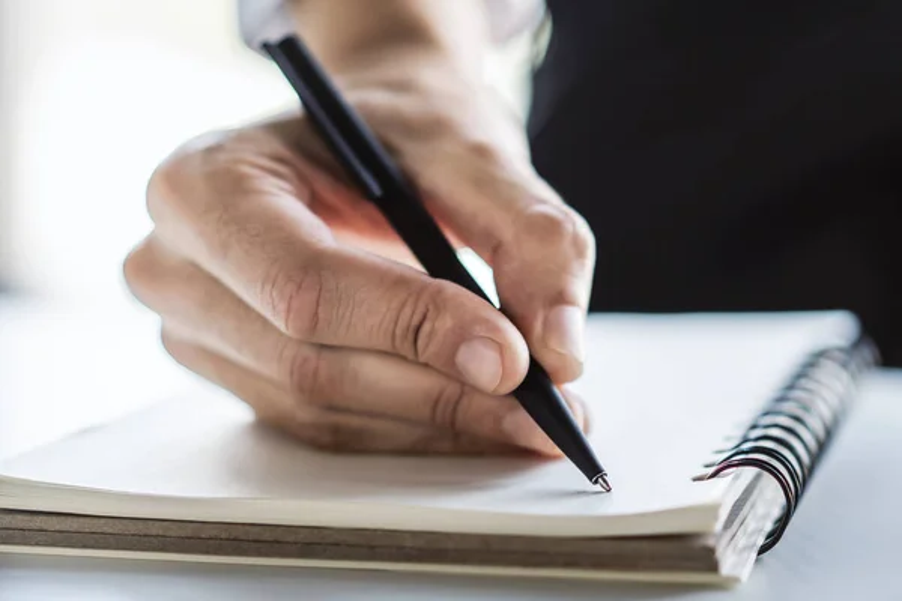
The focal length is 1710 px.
Edge to edge, the spiral binding spans 0.6 inches.
Looking through the camera, the spiral binding is about 14.3 inches away.
The black pen seen at (417, 229) appears at a camera distance of 14.9 inches.
